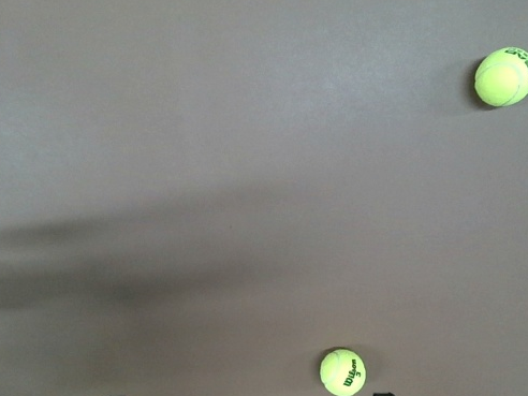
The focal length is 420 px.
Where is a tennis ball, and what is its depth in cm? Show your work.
Location: (506, 75)
Edges: (486, 57), (525, 96)
Apparent size = sqrt((525 - 486)^2 + (96 - 57)^2) = 55 px
Physical size: about 6.5 cm
Depth = focal length * physical size / apparent size = 420 * 6.5 / 55 = 49.6 cm
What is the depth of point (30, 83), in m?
0.550
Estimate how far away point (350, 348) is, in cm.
64.9
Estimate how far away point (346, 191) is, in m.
0.580
